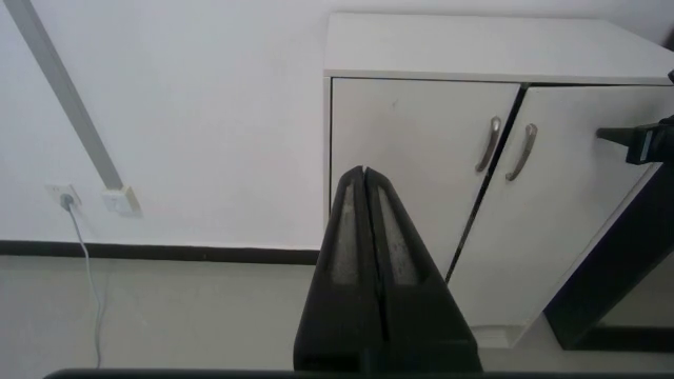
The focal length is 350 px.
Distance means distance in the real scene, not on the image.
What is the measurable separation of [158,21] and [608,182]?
0.76m

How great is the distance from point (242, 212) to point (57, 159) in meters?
0.43

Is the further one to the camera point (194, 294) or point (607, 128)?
point (194, 294)

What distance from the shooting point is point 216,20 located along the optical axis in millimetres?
583

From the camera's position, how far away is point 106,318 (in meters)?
0.88

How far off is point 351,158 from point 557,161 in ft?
0.93

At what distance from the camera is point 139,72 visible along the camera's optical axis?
64.2cm

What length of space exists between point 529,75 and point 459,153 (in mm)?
119

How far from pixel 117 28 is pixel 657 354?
1.41 meters

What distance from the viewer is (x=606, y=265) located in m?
0.70

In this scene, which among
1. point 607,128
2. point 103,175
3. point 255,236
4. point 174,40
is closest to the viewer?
point 607,128

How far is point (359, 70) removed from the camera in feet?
1.24

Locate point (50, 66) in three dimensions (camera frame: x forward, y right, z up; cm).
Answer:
(62.6, -52.6, 23.6)

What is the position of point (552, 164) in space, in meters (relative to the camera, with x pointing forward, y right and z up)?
(0.471, 0.297, 0.042)

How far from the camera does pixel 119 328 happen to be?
2.829ft

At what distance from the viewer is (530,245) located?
58.3 centimetres

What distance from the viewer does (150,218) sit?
89.2 centimetres

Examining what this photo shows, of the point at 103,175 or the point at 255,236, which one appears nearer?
the point at 103,175

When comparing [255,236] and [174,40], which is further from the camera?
[255,236]

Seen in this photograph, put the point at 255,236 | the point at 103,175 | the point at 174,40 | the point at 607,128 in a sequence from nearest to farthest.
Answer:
the point at 607,128 → the point at 174,40 → the point at 103,175 → the point at 255,236

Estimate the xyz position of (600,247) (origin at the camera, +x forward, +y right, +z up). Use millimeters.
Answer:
(715, 554, -111)

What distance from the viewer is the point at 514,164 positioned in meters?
0.47

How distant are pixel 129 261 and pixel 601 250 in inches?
46.56
